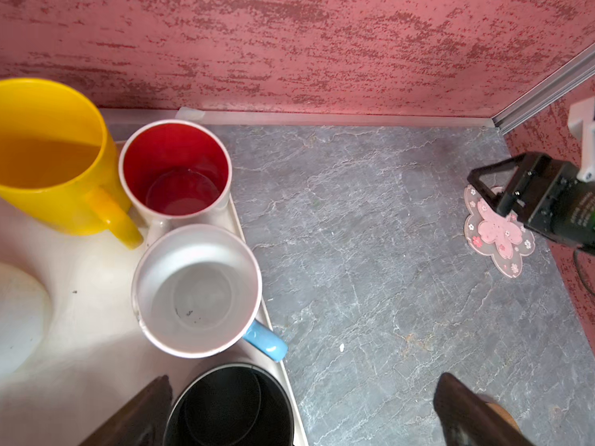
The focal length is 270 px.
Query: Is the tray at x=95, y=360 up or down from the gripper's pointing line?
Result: Down.
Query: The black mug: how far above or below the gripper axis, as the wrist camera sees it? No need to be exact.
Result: 169 mm down.
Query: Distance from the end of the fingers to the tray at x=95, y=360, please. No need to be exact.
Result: 232 mm.
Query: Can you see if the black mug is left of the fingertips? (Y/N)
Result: Y.
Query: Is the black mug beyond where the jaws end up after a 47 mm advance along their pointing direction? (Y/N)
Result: Y.
